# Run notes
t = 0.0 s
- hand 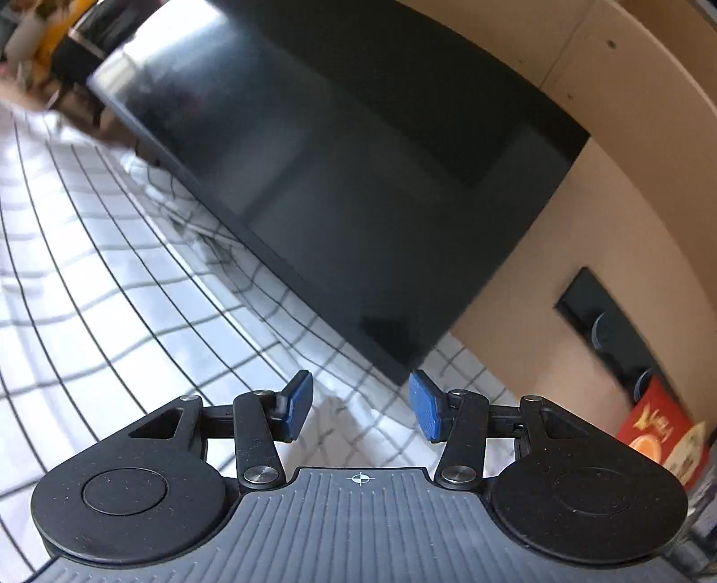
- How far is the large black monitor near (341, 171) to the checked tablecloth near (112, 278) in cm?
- 24.9 centimeters
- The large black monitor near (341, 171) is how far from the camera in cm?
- 34.4 centimeters
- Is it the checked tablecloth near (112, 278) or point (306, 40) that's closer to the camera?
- The checked tablecloth near (112, 278)
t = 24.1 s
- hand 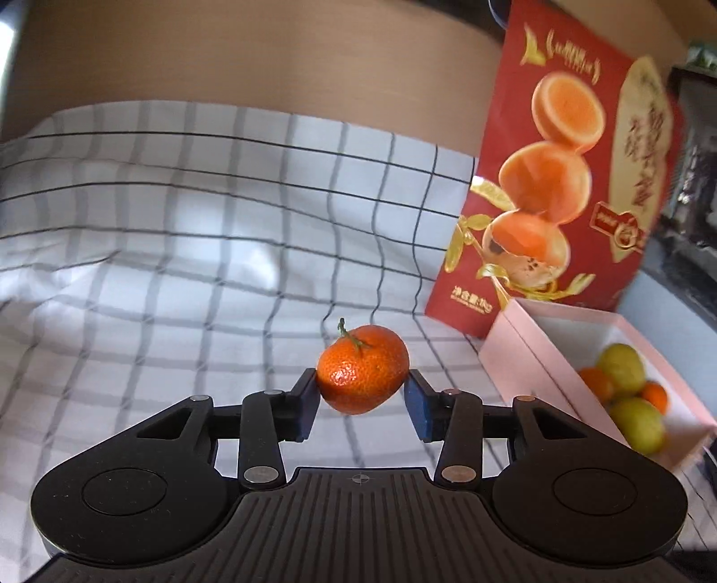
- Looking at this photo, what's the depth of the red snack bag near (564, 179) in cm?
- 24.4 centimeters
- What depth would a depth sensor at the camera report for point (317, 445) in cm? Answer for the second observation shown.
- 18.4 centimeters
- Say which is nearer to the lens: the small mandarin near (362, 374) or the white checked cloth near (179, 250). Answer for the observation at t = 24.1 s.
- The small mandarin
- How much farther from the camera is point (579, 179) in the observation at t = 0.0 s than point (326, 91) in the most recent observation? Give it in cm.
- 17.8 centimeters
